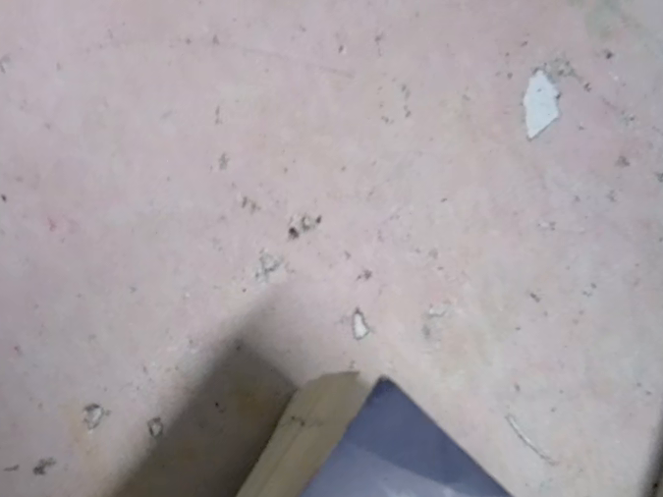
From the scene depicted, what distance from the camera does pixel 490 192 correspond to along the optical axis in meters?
0.148

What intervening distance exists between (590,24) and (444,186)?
0.162 feet

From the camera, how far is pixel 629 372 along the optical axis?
16.4 cm

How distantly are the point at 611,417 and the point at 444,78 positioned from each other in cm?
7.9

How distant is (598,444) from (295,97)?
0.320 feet

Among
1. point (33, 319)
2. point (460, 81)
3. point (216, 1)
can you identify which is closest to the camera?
point (33, 319)

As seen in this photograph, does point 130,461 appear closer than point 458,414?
Yes

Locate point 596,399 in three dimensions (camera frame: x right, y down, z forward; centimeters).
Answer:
(5.7, 3.3, 15.8)

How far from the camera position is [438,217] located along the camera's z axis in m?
0.140

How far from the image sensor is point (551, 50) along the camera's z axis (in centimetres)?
15.9

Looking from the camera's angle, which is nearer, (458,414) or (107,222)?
(107,222)

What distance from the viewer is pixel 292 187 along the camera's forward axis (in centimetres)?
12.4

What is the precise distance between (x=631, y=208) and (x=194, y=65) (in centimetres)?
10.3

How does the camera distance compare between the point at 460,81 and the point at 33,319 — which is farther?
the point at 460,81

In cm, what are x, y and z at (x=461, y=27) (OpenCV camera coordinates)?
(2.2, -3.7, 14.8)

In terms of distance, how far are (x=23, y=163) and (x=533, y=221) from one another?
0.336 feet

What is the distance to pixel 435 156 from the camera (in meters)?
0.141

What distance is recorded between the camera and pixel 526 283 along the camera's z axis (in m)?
0.150

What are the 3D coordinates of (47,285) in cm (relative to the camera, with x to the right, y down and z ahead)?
(-4.4, 0.5, 9.8)

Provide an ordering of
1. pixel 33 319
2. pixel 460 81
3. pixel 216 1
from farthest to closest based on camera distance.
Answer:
pixel 460 81, pixel 216 1, pixel 33 319

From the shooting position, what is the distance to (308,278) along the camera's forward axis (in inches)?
4.85

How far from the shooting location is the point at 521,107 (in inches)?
6.05
